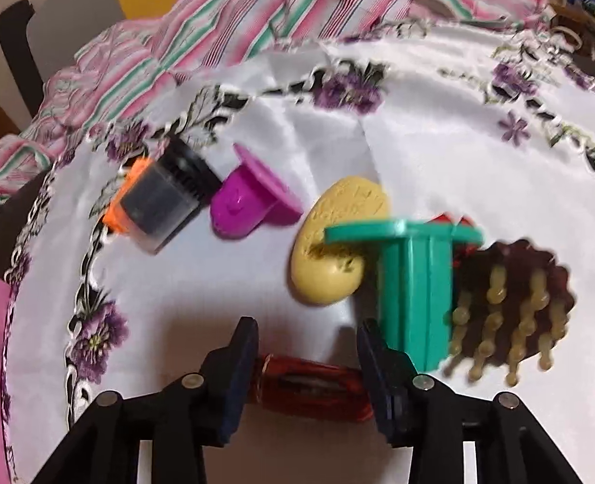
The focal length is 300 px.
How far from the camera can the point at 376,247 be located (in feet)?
0.426

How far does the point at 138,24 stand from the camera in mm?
501

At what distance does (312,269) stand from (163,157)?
11.3 centimetres

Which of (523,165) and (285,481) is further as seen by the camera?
(523,165)

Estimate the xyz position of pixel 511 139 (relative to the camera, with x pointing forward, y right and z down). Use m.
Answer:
(0.179, 0.169, -0.083)

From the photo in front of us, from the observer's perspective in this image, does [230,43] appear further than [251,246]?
Yes

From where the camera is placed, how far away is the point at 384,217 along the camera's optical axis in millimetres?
150

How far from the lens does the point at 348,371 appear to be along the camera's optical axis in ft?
0.350

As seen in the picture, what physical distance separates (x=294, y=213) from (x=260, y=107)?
11.9cm

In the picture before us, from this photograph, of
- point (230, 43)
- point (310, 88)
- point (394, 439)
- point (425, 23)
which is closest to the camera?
point (394, 439)

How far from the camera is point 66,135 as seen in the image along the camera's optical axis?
471 mm

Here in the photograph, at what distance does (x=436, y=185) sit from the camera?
172 millimetres

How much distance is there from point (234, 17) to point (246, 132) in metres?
0.348

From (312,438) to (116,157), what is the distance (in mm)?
302

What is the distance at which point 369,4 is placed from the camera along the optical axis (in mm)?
322

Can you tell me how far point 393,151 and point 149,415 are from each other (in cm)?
19.9

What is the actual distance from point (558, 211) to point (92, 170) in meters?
0.422

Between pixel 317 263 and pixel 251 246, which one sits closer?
pixel 317 263

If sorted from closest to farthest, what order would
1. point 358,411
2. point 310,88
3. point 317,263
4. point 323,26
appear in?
point 358,411 → point 317,263 → point 310,88 → point 323,26

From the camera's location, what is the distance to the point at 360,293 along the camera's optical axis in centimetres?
14.8

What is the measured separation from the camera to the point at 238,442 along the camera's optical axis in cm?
11.8

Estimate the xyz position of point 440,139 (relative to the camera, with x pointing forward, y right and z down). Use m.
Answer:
(0.190, 0.105, -0.076)

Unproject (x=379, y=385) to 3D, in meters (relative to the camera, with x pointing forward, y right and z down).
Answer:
(0.077, 0.024, 0.042)
